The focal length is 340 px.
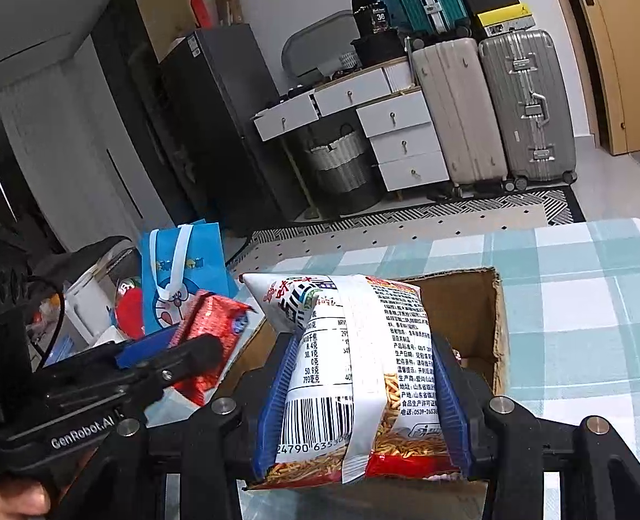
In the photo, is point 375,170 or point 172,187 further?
point 172,187

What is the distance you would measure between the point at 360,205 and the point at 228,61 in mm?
1346

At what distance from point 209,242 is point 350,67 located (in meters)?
1.590

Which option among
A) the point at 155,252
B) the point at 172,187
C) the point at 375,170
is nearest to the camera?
the point at 155,252

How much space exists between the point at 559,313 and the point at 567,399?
0.360 ft

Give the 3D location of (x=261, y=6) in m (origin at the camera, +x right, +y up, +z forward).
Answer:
(-0.496, 1.839, 1.923)

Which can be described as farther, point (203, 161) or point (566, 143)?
point (203, 161)

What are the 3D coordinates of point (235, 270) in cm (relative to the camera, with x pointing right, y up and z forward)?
(-56.3, -7.0, 219.5)

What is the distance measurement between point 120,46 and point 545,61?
10.366ft

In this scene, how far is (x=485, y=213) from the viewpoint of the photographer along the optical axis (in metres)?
1.508

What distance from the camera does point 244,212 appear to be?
252.6cm

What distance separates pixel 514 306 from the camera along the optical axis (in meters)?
0.328

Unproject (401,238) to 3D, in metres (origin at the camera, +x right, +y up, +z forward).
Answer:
(0.410, 0.109, 1.662)

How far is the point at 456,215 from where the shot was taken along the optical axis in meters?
1.618

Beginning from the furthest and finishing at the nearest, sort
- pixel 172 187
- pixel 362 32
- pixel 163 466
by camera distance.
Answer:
pixel 172 187, pixel 362 32, pixel 163 466

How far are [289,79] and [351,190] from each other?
0.999 metres

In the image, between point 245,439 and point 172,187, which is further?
point 172,187

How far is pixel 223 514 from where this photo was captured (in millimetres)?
47

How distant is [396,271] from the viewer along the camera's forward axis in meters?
0.506

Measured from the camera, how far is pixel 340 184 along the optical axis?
205.1cm

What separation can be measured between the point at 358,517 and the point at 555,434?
227 mm

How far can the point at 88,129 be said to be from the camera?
2719 mm

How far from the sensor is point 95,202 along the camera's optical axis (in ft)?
9.491
